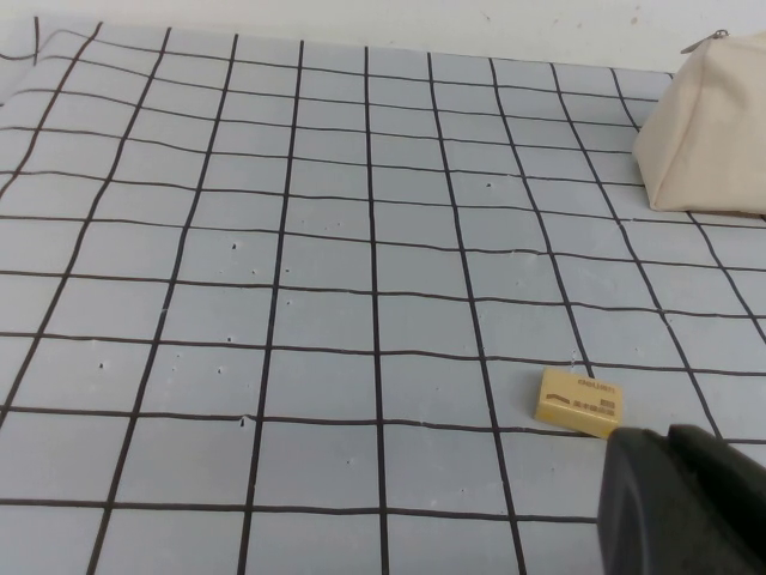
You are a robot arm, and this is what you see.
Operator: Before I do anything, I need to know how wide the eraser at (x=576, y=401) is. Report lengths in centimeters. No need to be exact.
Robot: That'd be about 2 cm.
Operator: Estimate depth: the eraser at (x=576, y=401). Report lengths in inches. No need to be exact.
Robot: Maybe 12 in.
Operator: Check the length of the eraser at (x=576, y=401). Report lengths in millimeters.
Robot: It comes to about 33 mm.
